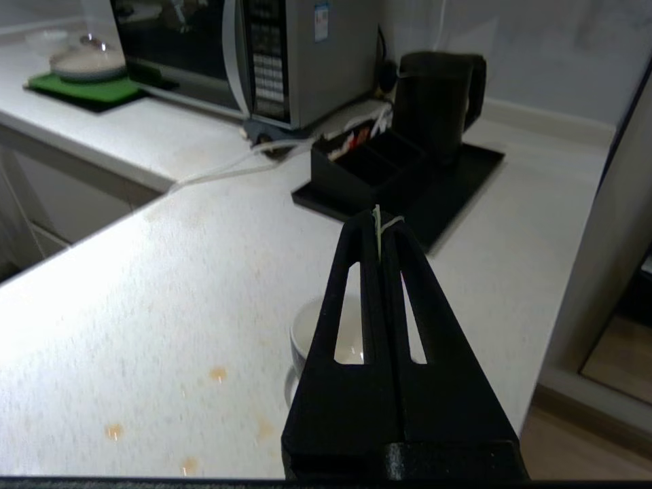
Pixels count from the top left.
[request] How far does the camera sit from the spot at (x=32, y=405), in mm? No need to be exact. Just the number.
[reply] 429
[request] I want to know how far the spot at (x=86, y=18) is from the camera. Use mm. No need to be exact. Just the number.
[reply] 1640
[request] Give me the depth of the spot at (x=584, y=206). Use mm. No need to be exact. Just the number.
[reply] 715
[request] Which of the two, the spot at (x=208, y=20) or the spot at (x=451, y=71), is further from the camera?
[reply] spot at (x=208, y=20)
[request] Find the real distance, not the image one, between the spot at (x=187, y=104) and the spot at (x=584, y=206). Use mm. No need to be exact. Just the number.
[reply] 858
